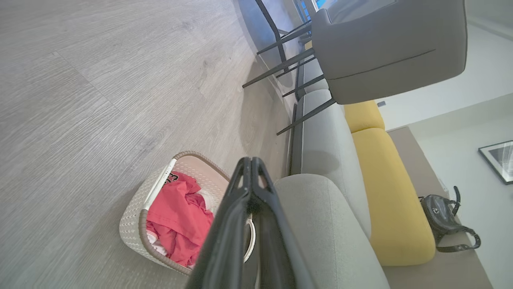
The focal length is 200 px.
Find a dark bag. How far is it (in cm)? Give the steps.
Pixel: (441, 216)
Endpoints: (441, 196), (461, 251)
Apparent size = √((461 − 441)² + (251 − 196)²) = 59 px
Real size ≈ 39.0 cm
Depth = focal length × real size / apparent size = 200 × 39.0 / 59 = 132.2 cm
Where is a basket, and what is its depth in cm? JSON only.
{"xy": [132, 212], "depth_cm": 36.0}
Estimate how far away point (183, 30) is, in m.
0.81
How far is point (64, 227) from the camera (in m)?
0.34
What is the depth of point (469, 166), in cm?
171.1
